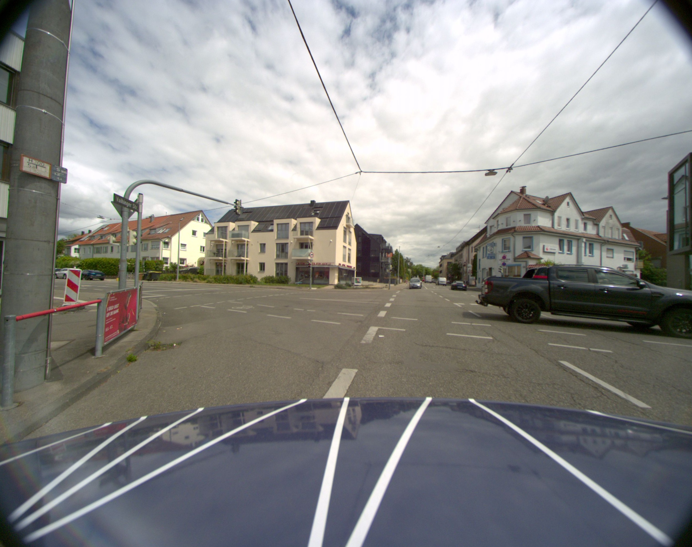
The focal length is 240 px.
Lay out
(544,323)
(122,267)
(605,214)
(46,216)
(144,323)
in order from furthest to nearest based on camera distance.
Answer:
1. (605,214)
2. (122,267)
3. (544,323)
4. (144,323)
5. (46,216)

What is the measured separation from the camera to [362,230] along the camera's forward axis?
48979 millimetres

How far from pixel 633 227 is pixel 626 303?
6116 cm

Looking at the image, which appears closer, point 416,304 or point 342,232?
point 416,304

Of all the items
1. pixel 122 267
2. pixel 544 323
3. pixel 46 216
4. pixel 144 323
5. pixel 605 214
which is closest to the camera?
pixel 46 216

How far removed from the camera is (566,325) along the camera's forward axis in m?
8.02

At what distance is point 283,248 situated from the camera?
36.5 m

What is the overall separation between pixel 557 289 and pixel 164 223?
62016 millimetres

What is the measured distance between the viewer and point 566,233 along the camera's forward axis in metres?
30.2

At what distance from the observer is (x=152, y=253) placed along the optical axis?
145 ft

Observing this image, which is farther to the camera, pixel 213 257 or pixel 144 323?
pixel 213 257

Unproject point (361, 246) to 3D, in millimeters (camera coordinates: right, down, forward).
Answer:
(2852, -5877, 48939)

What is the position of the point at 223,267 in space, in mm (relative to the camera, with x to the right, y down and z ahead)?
(-20562, -1431, 40187)

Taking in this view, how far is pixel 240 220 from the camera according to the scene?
39007 mm

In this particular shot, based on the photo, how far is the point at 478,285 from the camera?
7.95 meters

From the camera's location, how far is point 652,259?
43.0 m

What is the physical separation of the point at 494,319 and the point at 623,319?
123 inches

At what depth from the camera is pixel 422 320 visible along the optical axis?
866cm

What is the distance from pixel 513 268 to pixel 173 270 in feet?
163

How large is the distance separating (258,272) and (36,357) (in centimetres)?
3322

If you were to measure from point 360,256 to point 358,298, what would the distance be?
33.1m

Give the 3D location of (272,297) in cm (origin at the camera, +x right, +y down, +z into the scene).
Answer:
(-483, 135, 1567)

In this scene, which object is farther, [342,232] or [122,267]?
[342,232]
